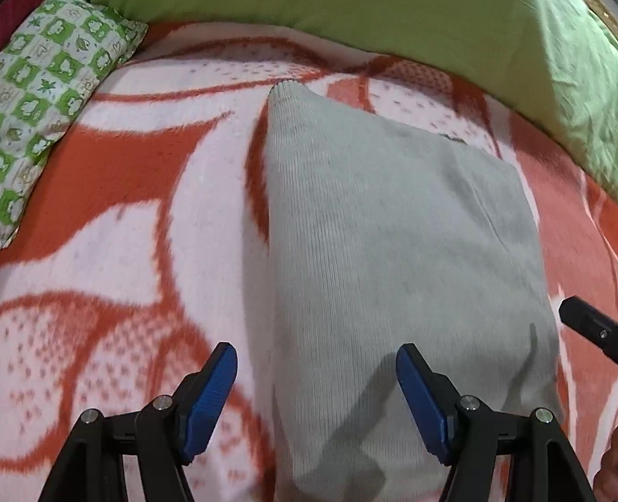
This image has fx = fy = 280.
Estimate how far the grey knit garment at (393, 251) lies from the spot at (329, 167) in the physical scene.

7.1 centimetres.

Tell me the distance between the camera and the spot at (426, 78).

29.8 centimetres.

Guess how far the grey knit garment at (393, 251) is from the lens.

15.5 centimetres.

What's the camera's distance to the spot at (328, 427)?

11.2 centimetres.

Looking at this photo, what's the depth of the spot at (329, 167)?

18.1 centimetres.

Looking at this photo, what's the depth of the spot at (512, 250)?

17.7 centimetres.

